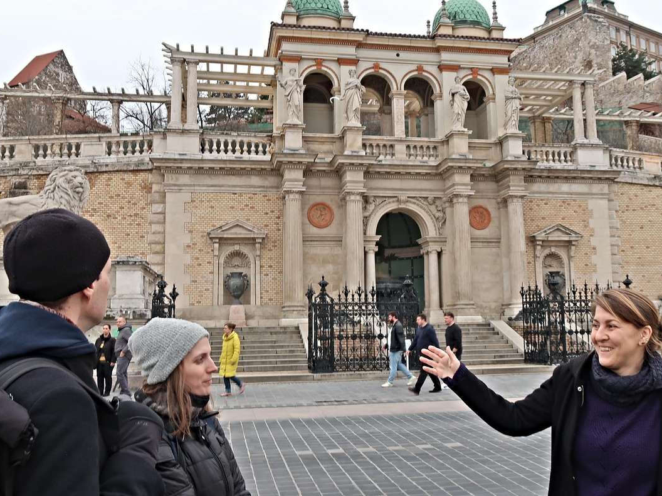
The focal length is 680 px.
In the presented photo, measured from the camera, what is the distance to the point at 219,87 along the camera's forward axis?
89.5 ft

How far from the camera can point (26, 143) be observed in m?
24.9

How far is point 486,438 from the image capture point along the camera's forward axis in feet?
28.9

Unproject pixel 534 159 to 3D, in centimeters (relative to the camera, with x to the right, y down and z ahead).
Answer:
(781, -340, 2587)

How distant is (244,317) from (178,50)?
10.2 m

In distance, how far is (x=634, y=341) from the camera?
3.12m

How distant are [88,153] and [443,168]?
1295cm

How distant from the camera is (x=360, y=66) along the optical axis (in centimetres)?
2668

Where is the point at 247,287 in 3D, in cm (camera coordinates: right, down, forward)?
(-299, 140, 2452)

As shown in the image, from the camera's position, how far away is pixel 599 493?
115 inches

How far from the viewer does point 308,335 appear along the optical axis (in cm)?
1891

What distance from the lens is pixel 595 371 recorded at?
3.13 m

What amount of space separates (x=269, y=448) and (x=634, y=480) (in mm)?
6079

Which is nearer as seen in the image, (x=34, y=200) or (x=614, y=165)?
(x=34, y=200)

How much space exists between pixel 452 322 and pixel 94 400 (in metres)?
13.1

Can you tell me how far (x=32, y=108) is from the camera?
44152 mm

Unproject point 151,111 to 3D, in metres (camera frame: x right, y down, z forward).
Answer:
(-12.18, -9.26, 46.65)

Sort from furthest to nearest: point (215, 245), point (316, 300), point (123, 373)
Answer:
point (215, 245), point (316, 300), point (123, 373)

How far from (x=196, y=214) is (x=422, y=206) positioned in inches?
327

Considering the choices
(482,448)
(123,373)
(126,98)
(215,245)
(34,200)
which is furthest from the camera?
(126,98)

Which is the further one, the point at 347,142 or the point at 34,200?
the point at 347,142

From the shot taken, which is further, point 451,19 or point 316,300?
point 451,19

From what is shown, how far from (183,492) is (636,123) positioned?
41.0 metres
